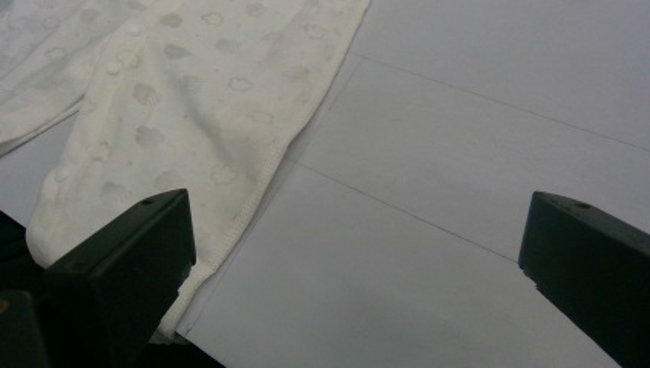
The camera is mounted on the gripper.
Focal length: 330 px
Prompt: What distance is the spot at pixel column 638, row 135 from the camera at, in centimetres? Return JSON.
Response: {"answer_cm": 18.7}

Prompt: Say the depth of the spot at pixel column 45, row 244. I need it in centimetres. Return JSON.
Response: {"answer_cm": 18.4}

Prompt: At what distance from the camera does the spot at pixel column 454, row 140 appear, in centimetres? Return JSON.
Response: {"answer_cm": 19.6}

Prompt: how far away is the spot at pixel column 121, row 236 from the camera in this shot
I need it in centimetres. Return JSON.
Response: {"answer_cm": 6.7}

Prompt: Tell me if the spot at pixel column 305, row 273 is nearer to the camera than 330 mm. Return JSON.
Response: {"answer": true}

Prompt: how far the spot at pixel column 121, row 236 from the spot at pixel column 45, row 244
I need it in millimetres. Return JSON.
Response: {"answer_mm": 166}

